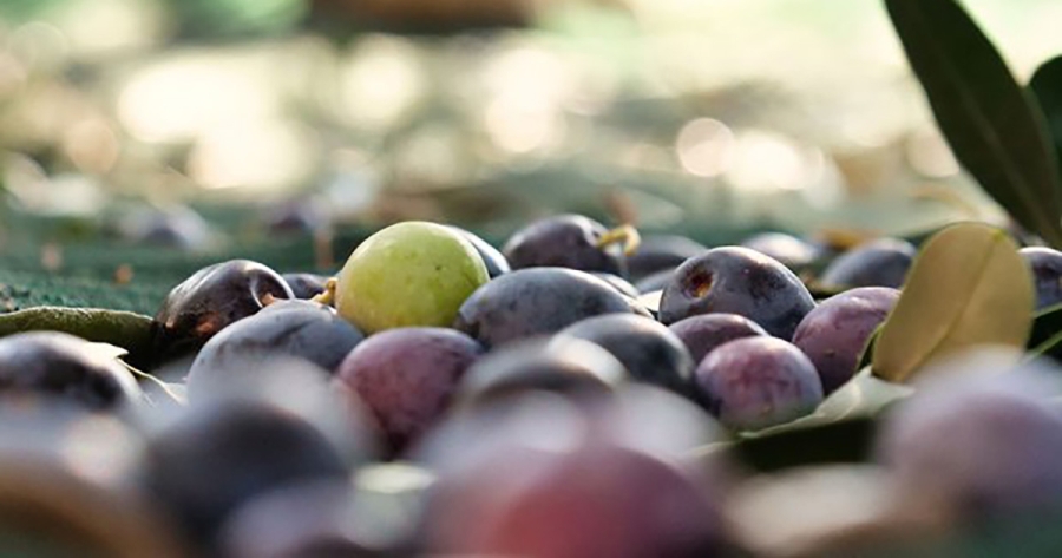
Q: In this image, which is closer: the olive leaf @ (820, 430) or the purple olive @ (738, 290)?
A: The olive leaf.
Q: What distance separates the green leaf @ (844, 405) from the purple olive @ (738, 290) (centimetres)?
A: 6.5 cm.
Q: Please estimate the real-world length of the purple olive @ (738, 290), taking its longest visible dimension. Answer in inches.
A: 0.9 in.
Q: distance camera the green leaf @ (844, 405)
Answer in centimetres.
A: 33.3 cm.
